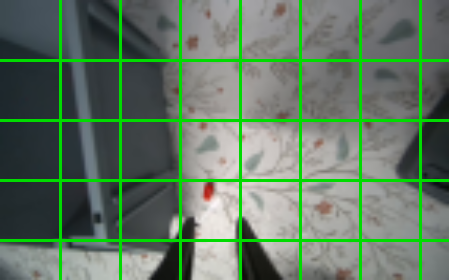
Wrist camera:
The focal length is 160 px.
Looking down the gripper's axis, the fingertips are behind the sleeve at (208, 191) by 8.6 cm.
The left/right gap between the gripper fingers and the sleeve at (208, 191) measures 1.3 cm left.
